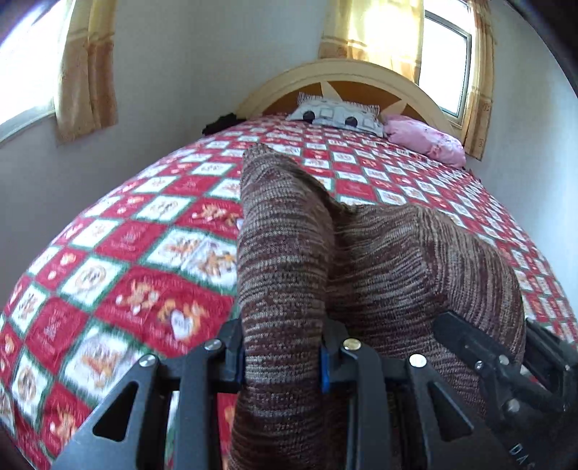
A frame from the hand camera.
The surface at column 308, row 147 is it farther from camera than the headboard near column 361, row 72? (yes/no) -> No.
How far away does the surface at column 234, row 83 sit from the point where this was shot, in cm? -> Looking through the camera, the surface at column 234, row 83 is about 138.9 cm away.
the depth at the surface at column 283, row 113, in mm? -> The surface at column 283, row 113 sits 1444 mm from the camera.
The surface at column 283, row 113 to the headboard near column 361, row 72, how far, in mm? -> The direct distance between the surface at column 283, row 113 and the headboard near column 361, row 72 works out to 678 mm.
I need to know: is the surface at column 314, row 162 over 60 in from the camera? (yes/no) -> No.
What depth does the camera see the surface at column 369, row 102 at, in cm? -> The depth of the surface at column 369, row 102 is 127.2 cm.
